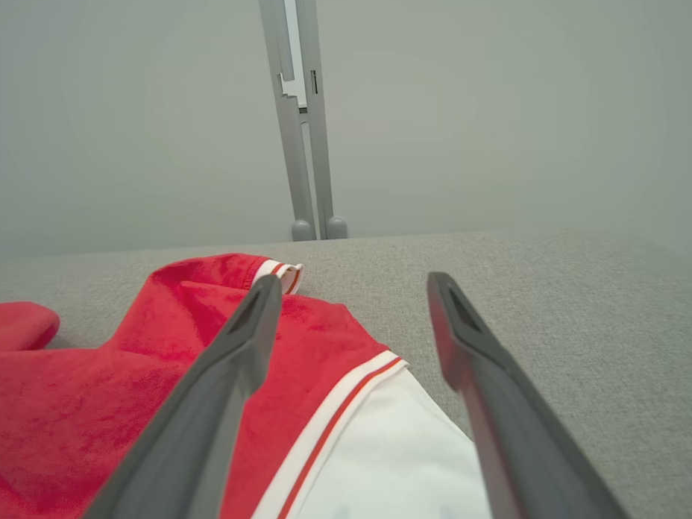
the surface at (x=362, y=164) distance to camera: 66 cm
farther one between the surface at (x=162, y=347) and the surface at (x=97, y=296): the surface at (x=97, y=296)
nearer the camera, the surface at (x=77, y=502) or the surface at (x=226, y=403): the surface at (x=226, y=403)
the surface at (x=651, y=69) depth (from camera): 56 cm
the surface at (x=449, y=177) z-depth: 67 cm
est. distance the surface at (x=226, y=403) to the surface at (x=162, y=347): 16 cm
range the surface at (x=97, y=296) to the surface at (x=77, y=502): 21 cm
